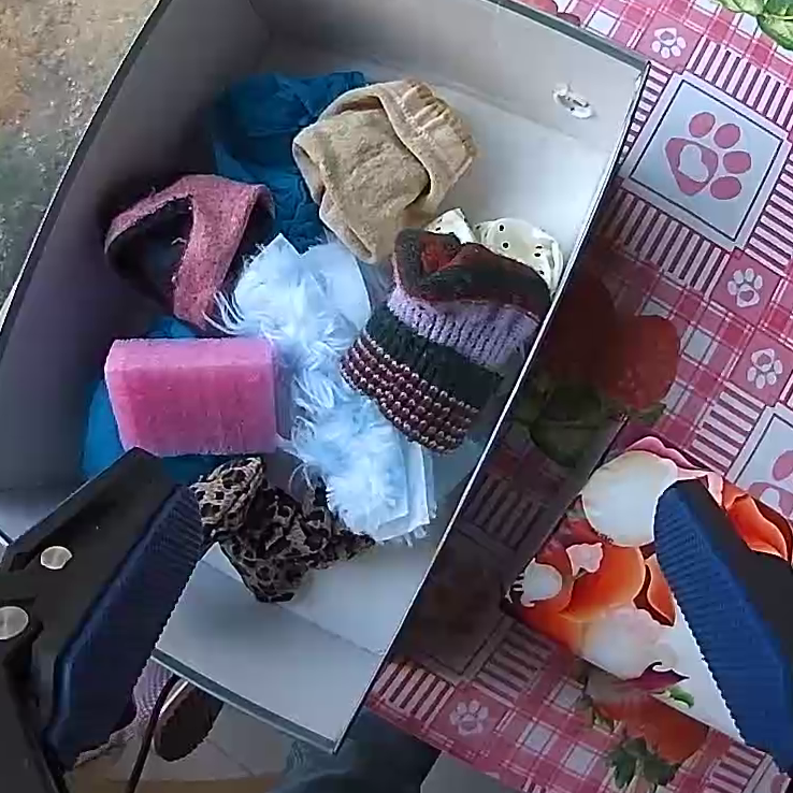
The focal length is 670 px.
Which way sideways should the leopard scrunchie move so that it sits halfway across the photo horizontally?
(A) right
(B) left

A

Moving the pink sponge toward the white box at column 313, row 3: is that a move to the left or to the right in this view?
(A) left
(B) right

B

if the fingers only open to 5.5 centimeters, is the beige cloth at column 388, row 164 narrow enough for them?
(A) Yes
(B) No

B

